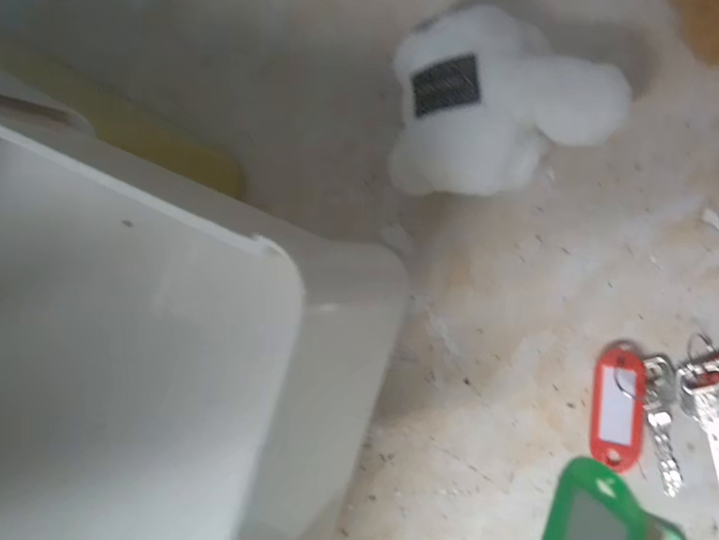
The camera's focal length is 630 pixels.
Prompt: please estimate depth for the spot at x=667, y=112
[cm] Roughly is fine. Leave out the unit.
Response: 24

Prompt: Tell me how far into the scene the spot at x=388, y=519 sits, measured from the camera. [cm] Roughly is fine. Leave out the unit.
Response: 30

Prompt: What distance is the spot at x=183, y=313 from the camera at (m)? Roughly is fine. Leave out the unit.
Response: 0.26

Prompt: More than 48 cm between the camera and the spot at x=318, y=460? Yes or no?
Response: no

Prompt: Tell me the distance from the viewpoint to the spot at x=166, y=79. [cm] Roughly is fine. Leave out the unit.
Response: 38

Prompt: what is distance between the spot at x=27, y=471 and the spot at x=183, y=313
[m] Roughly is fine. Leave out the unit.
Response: 0.10

